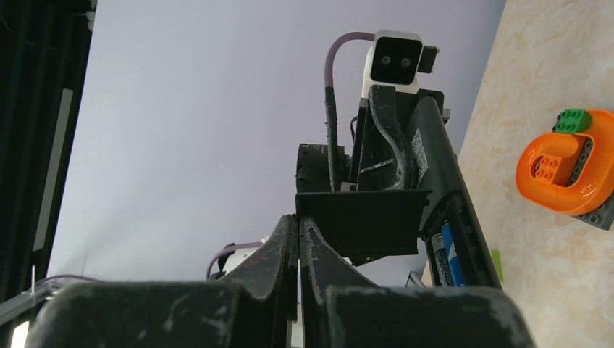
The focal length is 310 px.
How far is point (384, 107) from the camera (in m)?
0.251
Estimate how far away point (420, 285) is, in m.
0.746
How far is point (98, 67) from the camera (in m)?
0.757
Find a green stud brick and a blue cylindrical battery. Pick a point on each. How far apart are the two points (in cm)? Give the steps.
Green stud brick: pixel (574, 122), depth ≈ 38.1 cm
Blue cylindrical battery: pixel (448, 242), depth ≈ 13.3 cm
Difference across the image ≈ 28.5 cm
Depth difference = 38.1 - 13.3 = 24.8 cm
Total distance = sqrt(difference across the image^2 + depth difference^2) = sqrt(28.5^2 + 24.8^2) = 37.8 cm
